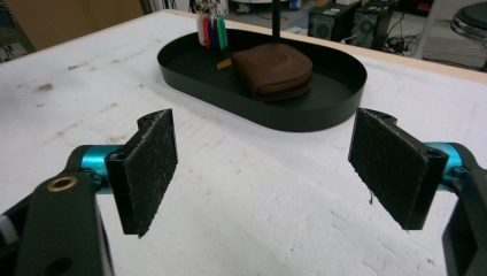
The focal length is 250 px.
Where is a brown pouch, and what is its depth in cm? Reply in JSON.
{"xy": [272, 67], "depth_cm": 30.2}
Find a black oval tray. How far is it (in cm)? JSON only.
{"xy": [315, 112], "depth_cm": 23.8}
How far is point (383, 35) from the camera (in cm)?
162.9
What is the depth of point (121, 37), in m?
0.53
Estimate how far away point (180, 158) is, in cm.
24.3
